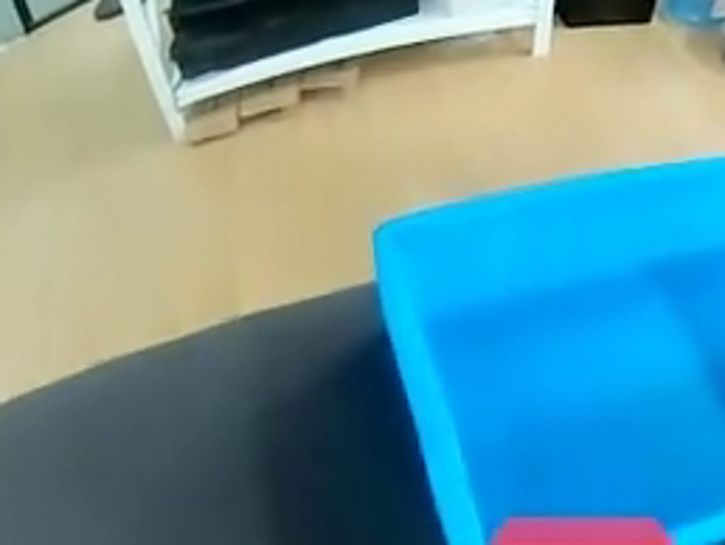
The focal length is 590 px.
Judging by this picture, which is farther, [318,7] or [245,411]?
[318,7]

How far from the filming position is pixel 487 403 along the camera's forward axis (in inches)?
10.53

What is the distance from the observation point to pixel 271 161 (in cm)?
154.7

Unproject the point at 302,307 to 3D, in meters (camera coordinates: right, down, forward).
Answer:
(-0.035, 0.019, 0.336)

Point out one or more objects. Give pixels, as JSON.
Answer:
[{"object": "box", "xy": [456, 408]}]

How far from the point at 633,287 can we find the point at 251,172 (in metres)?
1.35

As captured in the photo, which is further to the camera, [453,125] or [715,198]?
[453,125]

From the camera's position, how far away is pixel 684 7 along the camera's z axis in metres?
1.67

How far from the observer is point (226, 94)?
1696 millimetres

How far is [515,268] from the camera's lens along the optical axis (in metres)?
0.28

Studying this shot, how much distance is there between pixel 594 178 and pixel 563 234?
0.105ft

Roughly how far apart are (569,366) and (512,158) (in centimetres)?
119.7

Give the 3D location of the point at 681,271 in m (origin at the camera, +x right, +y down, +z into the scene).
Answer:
(0.174, -0.005, 0.293)

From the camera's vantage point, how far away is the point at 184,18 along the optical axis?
1514mm

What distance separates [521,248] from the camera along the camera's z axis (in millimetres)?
274

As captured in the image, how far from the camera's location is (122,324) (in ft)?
4.38

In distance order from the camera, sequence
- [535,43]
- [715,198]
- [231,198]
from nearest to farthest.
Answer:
[715,198] < [231,198] < [535,43]

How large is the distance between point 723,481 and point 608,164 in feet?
4.10
